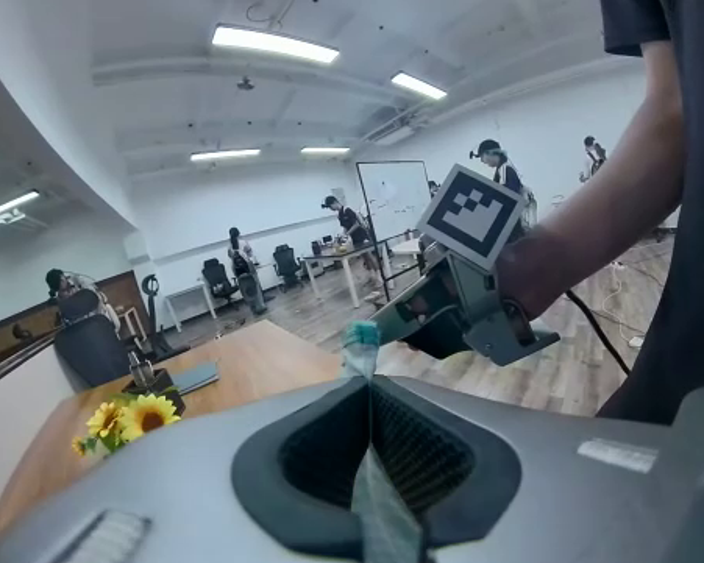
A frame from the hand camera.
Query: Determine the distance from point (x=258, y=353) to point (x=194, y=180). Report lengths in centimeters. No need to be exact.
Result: 504 centimeters
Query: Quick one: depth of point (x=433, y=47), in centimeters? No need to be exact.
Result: 242 centimeters
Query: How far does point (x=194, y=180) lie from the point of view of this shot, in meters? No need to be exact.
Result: 4.14 meters
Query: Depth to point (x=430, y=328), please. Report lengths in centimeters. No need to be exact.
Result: 23 centimeters
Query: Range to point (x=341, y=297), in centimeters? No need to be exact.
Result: 386 centimeters
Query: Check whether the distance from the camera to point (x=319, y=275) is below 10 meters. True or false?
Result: true
